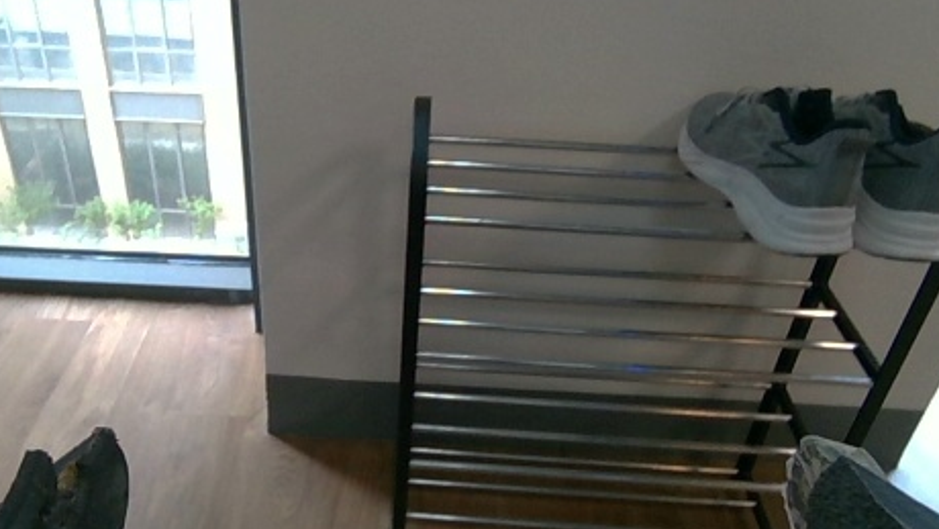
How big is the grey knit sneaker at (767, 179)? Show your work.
Actual size ~ 14.0 cm
Edges: (758, 239), (782, 88)
Apparent size = sqrt((782 - 758)**2 + (239 - 88)**2) = 153 px
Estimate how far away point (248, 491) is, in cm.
105.8
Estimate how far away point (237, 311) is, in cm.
143.4
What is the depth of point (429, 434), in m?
1.135
